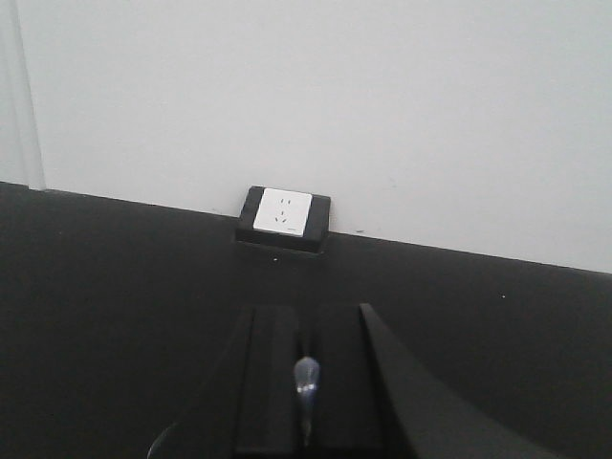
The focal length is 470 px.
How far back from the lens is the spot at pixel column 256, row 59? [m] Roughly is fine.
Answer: 0.76 m
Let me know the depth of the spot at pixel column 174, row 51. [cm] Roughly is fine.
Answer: 78 cm
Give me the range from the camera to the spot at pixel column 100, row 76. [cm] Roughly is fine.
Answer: 81 cm
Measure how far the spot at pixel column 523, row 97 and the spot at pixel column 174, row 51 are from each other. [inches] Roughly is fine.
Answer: 22 in
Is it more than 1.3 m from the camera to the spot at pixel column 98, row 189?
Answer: no
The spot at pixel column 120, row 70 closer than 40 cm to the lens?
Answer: no
